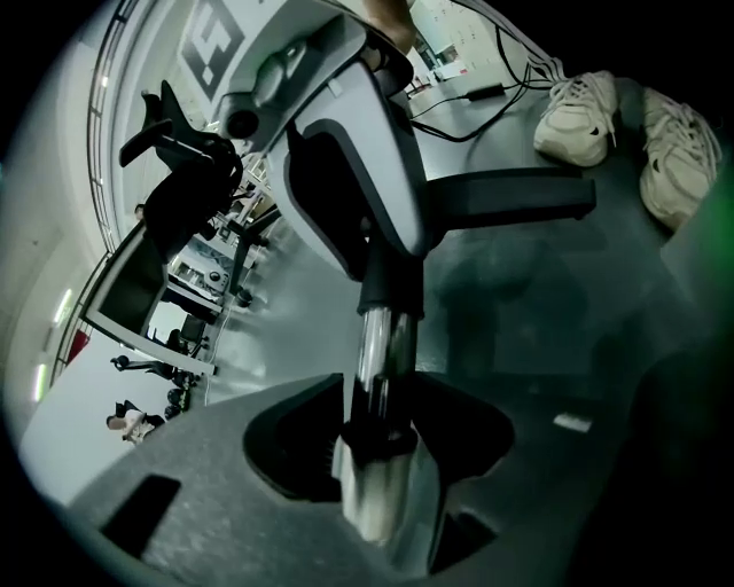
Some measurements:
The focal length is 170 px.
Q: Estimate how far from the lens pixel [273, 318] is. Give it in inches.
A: That's 17.2 in.
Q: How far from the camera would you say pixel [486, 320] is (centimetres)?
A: Somewhere near 15.6 cm.
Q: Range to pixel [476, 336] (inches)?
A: 6.2 in, roughly.
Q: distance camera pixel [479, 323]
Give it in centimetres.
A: Depth: 15.9 cm.
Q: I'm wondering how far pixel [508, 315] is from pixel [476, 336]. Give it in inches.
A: Approximately 1.5 in.
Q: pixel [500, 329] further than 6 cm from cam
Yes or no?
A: yes
